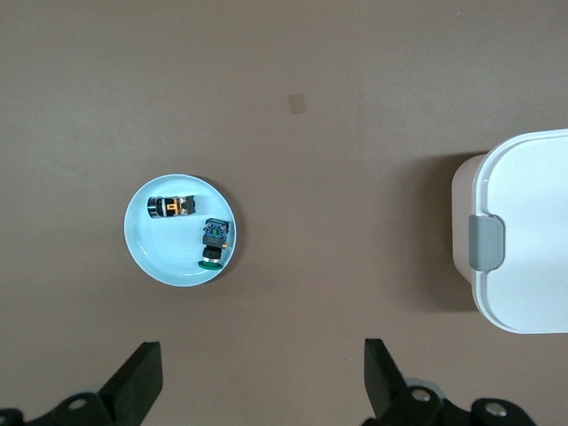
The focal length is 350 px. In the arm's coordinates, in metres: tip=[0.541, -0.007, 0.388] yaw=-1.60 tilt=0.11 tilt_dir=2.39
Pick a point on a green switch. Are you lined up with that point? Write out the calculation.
Green switch: at (213, 241)
Spot straight below the gripper: (298, 213)
Gap right in the image ≈ -0.133 m
Gap up in the image ≈ -0.039 m
Image right, in the arm's axes = (cos(yaw), sin(yaw)) = (cos(-1.60), sin(-1.60)) = (-0.029, -1.000)
Image up, in the arm's axes = (-sin(yaw), cos(yaw)) = (1.000, -0.029)
Move = gap right * image right + gap up * image up = -0.133 * (-0.029, -1.000) + (-0.039) * (1.000, -0.029) = (-0.035, 0.134) m
New position = tip + move = (0.541, -0.007) + (-0.035, 0.134) = (0.506, 0.127) m
Distance to move = sqrt((-0.035)^2 + 0.134^2) = 0.138 m
Lined up (within 0.02 m)? 0.138 >= 0.02, so no
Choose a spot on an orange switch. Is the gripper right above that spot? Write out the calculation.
Orange switch: at (171, 205)
Spot straight below the gripper: (298, 213)
Gap right in the image ≈ -0.194 m
Gap up in the image ≈ 0.020 m
Image right, in the arm's axes = (cos(yaw), sin(yaw)) = (cos(-1.60), sin(-1.60)) = (-0.029, -1.000)
Image up, in the arm's axes = (-sin(yaw), cos(yaw)) = (1.000, -0.029)
Move = gap right * image right + gap up * image up = -0.194 * (-0.029, -1.000) + 0.020 * (1.000, -0.029) = (0.026, 0.193) m
New position = tip + move = (0.541, -0.007) + (0.026, 0.193) = (0.567, 0.186) m
Distance to move = sqrt(0.026^2 + 0.193^2) = 0.195 m
Lined up (within 0.02 m)? 0.195 >= 0.02, so no
